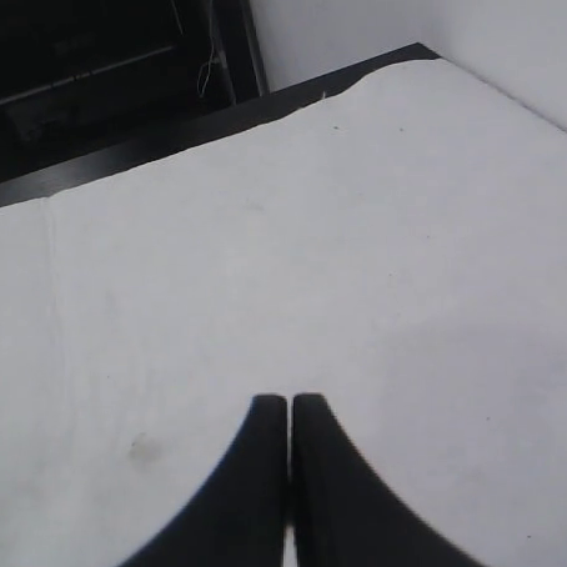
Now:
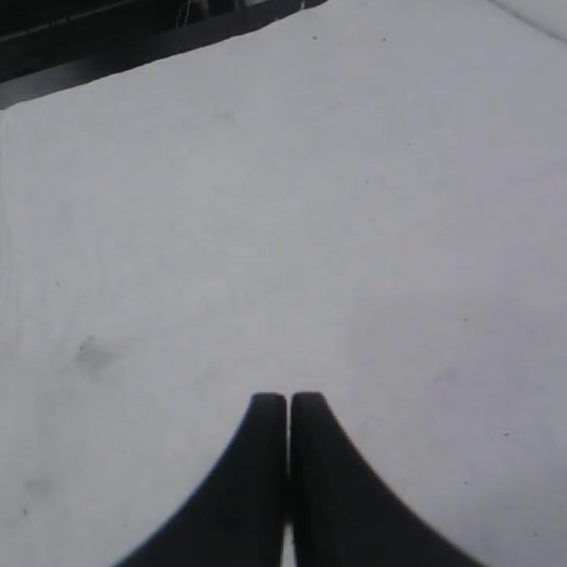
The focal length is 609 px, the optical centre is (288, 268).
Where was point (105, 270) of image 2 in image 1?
[151, 363]
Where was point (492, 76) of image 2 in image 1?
[505, 169]
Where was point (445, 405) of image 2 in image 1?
[472, 506]
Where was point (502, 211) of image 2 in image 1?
[519, 308]
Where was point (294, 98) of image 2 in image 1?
[319, 188]
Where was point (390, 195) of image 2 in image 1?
[413, 290]
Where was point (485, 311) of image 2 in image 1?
[506, 411]
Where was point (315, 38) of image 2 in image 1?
[337, 127]
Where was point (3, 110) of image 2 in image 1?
[48, 198]
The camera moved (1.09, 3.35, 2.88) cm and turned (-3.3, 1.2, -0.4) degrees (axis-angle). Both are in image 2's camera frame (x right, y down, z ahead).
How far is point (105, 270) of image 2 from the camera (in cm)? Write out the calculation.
Same point in image 1: (151, 363)
Lens distortion: small
Corrected for the turn = (151, 363) rotated by (3.3, -1.2, 0.4) degrees = (138, 327)
Shift in y = 327 − 270 = 57 px
Pixels from centre = 327 − 268 = 59 px
Depth = (focal length × move down − pixels from centre × move ahead) ÷ shift = (609 × 3.35 − 59 × 2.88) ÷ 57 = (2040.15 − 169.92) ÷ 57 = 1870.23 ÷ 57 = 32.8 cm
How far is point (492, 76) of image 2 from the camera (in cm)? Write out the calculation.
Same point in image 1: (505, 169)
Lens distortion: small
Corrected for the turn = (505, 169) rotated by (3.3, -1.2, 0.4) degrees = (494, 135)
Shift in y = 135 − 76 = 59 px
Pixels from centre = 135 − 268 = -133 px
Depth = (focal length × move down − pixels from centre × move ahead) ÷ shift = (609 × 3.35 − (-133) × 2.88) ÷ 59 = (2040.15 − (-383.04)) ÷ 59 = 2423.19 ÷ 59 = 41.1 cm
